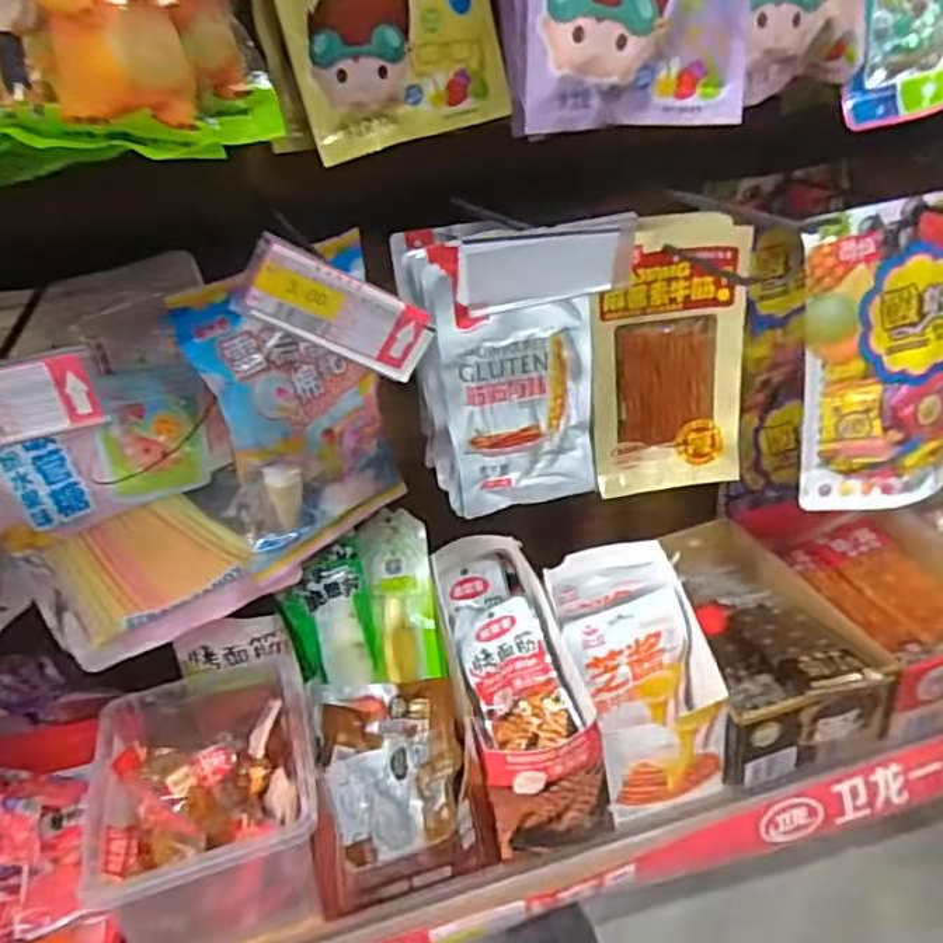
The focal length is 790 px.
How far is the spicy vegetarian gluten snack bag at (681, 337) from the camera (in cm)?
62.0
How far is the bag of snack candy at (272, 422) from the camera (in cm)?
59.1
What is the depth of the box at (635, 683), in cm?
67.3
